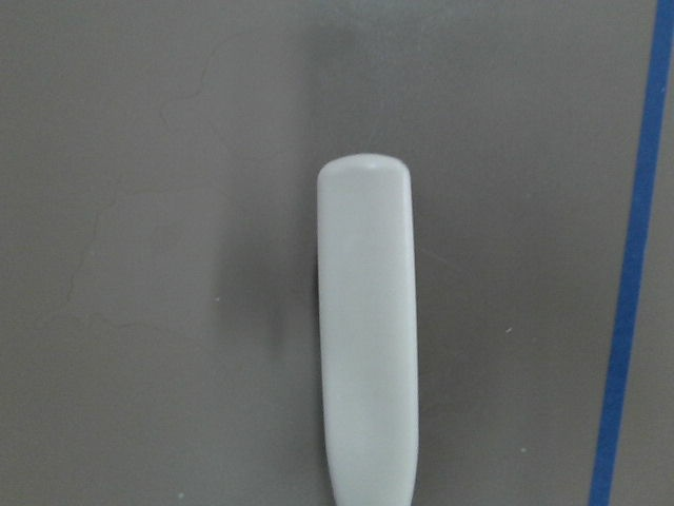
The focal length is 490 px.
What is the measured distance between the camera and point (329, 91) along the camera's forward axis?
0.813 ft

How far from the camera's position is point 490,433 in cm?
24.5

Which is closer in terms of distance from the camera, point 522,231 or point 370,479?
point 370,479

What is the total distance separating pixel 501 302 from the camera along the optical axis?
244 millimetres

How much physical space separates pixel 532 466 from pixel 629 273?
0.108 metres

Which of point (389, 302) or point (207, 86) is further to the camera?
point (207, 86)

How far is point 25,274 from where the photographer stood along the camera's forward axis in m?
0.257

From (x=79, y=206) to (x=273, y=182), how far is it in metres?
0.103

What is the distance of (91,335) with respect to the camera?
0.839ft

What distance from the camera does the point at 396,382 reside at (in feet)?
0.639

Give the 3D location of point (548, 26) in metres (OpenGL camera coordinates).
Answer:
(0.104, 0.112, -0.242)

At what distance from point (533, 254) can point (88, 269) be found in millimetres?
229

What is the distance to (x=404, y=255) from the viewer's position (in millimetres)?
194

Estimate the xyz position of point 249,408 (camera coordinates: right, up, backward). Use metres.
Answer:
(-0.046, -0.081, -0.252)

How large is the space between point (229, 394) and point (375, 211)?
0.425ft

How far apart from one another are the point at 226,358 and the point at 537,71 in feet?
0.702

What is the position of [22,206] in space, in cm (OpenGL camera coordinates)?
(-16.7, 2.4, -25.7)

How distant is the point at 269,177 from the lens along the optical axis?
0.250 meters

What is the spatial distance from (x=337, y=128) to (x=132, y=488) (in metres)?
0.217

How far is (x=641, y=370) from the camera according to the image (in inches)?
9.49

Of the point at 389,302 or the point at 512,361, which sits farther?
the point at 512,361
